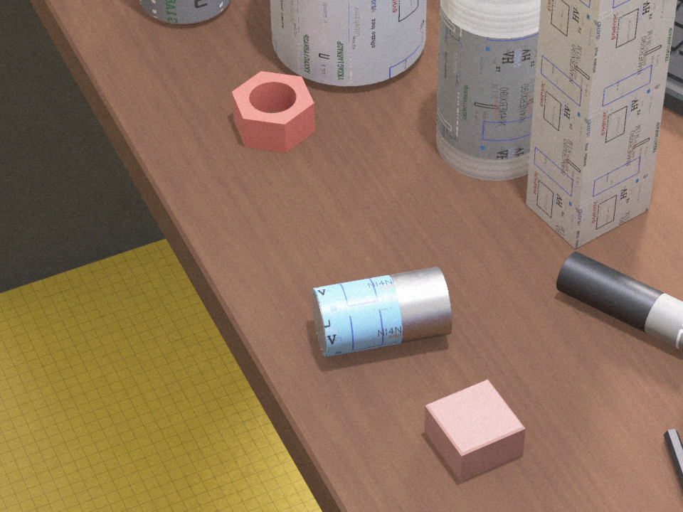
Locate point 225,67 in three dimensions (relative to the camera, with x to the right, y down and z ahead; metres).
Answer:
(-0.063, -0.104, 1.106)

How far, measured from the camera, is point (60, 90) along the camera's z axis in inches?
68.64

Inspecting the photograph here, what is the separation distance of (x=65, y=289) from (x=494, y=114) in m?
0.936

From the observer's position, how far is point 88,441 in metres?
1.749

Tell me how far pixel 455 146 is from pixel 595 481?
0.212 meters

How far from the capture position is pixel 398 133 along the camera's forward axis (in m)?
1.067

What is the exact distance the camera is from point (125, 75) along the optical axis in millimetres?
1103

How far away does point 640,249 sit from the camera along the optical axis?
3.295 ft

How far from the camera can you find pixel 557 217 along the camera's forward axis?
3.298ft

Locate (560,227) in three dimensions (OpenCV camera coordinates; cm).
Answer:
(10.9, -1.4, 100.7)

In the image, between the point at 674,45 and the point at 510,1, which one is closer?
the point at 510,1

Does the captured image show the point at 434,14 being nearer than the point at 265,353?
No

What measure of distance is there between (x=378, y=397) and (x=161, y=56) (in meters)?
0.274

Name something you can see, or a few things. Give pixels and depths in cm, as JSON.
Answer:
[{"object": "battery", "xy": [381, 311], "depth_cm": 93.8}, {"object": "block", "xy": [474, 429], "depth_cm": 89.9}]

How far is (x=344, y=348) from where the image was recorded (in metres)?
0.942

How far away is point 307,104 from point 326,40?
37 millimetres

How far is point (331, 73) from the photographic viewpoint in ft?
3.541

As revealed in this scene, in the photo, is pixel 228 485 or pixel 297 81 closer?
pixel 297 81
